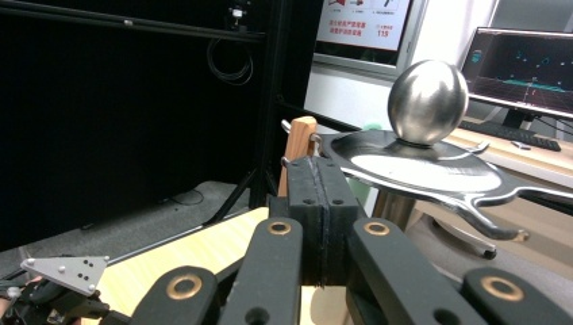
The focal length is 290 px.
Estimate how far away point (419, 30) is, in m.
1.258
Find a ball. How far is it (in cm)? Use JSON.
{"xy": [426, 102], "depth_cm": 11.8}
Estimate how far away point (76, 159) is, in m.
1.200
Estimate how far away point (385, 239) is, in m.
0.066
